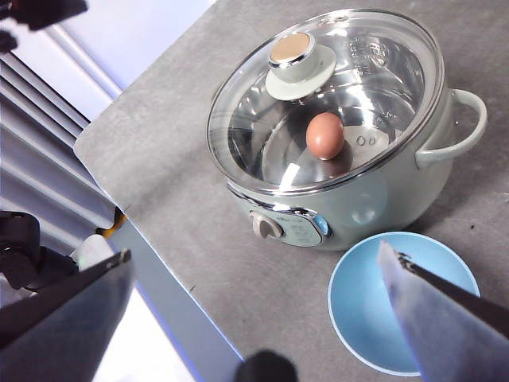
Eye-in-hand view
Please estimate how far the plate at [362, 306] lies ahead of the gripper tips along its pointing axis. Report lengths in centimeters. Close to 17 centimeters.
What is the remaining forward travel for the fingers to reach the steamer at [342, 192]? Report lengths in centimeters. Still 16 centimeters.
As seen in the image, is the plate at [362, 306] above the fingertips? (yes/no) No.
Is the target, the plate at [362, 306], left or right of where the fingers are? It's right for the plate at [362, 306].
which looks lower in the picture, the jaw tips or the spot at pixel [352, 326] In the picture, the spot at pixel [352, 326] appears lower than the jaw tips.
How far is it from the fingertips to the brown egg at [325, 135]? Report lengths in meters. Estimated at 0.27 meters.
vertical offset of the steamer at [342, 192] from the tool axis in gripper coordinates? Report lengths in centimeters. Move the gripper 4 centimeters down.
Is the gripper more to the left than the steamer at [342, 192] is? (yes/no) Yes.
